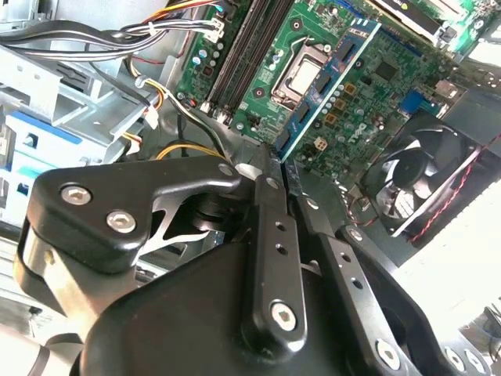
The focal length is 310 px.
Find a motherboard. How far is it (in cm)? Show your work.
Pixel: (345, 98)
Edges: (176, 93), (449, 93)
Apparent size = 449 - 176 = 273 px
Real size ≈ 27.8 cm
Distance from the camera = focal length · real size / apparent size = 310 · 27.8 / 273 = 31.6 cm
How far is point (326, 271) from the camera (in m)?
0.090
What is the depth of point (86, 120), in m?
0.225
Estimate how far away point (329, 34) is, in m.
0.303
